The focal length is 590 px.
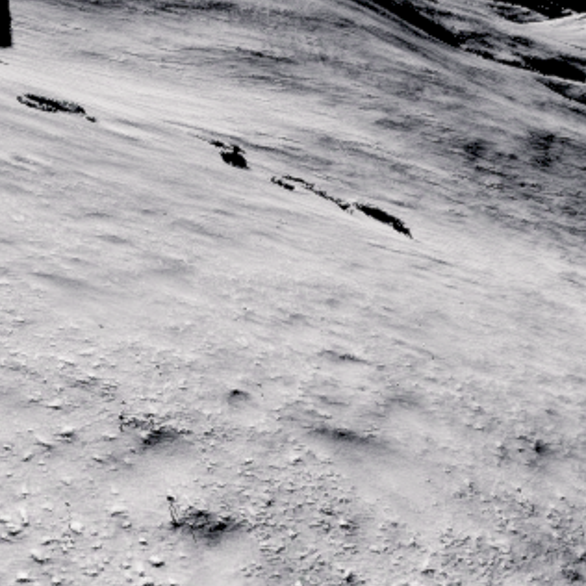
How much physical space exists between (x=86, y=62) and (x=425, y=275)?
113 feet

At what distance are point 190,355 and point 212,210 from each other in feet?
21.5

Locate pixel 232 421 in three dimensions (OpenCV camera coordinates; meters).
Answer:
(-0.65, 1.37, 6.67)

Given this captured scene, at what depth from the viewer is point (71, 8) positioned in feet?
184

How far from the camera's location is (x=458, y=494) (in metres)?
7.27

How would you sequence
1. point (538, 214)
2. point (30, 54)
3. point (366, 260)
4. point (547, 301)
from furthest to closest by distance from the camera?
point (538, 214)
point (30, 54)
point (547, 301)
point (366, 260)

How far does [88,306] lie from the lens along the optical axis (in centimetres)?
763

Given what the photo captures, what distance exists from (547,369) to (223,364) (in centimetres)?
731

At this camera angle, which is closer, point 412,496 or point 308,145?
point 412,496

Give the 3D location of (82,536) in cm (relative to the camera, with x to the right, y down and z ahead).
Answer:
(-158, 180, 469)

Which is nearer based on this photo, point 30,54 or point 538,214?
point 30,54

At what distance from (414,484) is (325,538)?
1716 millimetres

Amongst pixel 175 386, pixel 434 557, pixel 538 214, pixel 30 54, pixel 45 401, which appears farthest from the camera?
pixel 538 214

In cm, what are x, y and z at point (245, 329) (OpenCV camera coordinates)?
(-69, 48, 880)

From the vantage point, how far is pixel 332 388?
8.25 m

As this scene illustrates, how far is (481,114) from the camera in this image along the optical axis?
202 feet

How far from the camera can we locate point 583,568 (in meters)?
7.01

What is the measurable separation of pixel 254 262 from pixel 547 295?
1212 cm

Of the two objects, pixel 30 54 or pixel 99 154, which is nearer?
pixel 99 154

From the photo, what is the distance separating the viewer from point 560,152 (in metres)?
57.9

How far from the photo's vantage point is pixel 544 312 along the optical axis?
16.2 meters

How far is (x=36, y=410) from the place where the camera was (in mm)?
5593

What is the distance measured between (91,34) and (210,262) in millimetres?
48834
